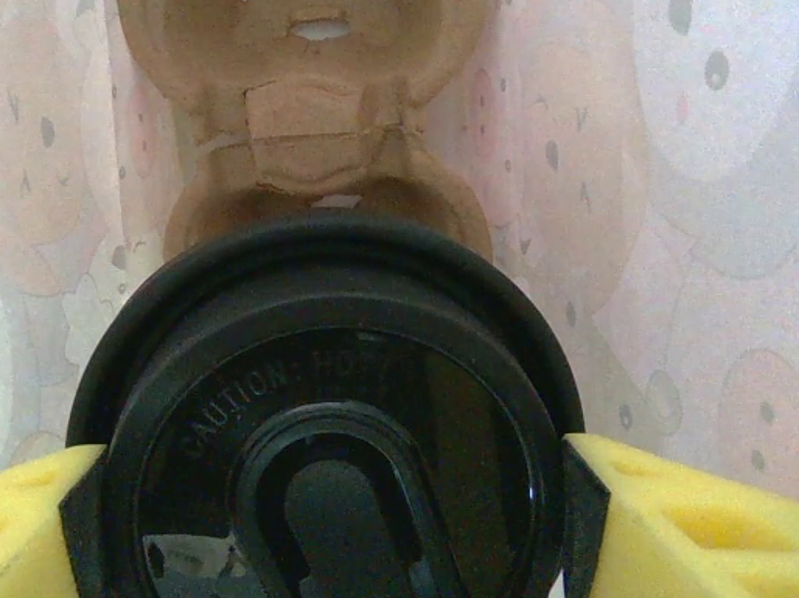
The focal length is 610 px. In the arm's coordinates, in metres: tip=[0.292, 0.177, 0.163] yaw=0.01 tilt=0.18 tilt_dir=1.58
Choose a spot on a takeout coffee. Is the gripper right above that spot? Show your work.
Takeout coffee: pixel (328, 437)
Where the gripper would land: (334, 472)
Offset right in the picture ≈ 0.000 m
Offset up in the picture ≈ 0.012 m
Picture right, in the arm's axes = (cos(yaw), sin(yaw)) = (cos(0.01), sin(0.01)) = (1.000, 0.010)
Picture up, in the arm's axes = (-sin(yaw), cos(yaw)) = (-0.010, 1.000)
Move = offset right × picture right + offset up × picture up = 0.000 × (1.000, 0.010) + 0.012 × (-0.010, 1.000) = (0.000, 0.012) m
New position = tip + move = (0.292, 0.177) + (0.000, 0.012) = (0.292, 0.189) m
Length of the move = √(0.000² + 0.012²) = 0.012 m
Lined up (within 0.02 m)? 0.012 < 0.02, so yes
